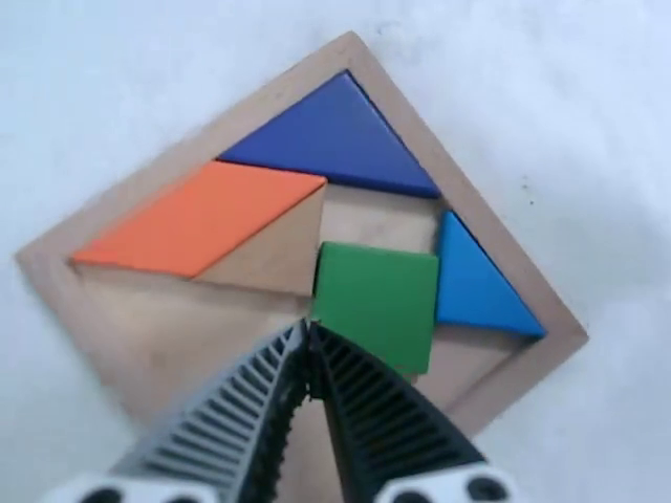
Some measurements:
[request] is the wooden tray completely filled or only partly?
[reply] only partly filled
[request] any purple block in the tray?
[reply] no
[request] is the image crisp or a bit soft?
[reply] a bit soft and blurry
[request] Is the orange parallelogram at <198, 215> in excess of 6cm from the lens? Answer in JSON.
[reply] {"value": true}
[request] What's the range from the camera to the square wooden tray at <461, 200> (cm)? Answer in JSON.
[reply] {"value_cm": 14.4}
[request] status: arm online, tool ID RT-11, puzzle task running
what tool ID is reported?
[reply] The reported tool ID is RT-11.
